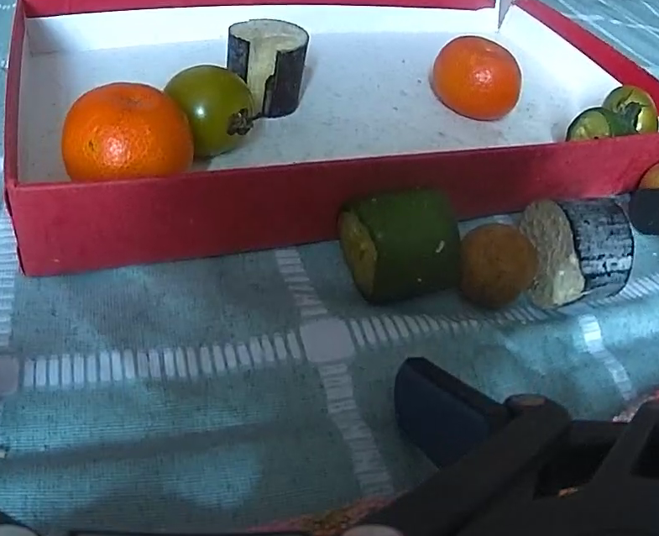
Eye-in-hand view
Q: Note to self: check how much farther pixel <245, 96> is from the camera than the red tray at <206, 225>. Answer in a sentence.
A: Depth difference is 40 mm.
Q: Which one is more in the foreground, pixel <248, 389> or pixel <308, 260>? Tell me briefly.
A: pixel <248, 389>
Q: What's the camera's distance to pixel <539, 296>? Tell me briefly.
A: Looks like 192 mm.
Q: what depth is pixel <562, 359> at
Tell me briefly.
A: About 183 mm from the camera.
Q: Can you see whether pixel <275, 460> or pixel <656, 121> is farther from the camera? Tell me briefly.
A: Pixel <656, 121>.
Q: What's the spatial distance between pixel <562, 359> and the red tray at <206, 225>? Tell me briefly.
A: Estimated: 116 mm.
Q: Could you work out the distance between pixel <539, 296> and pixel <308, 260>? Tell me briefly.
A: Around 75 mm, point to point.
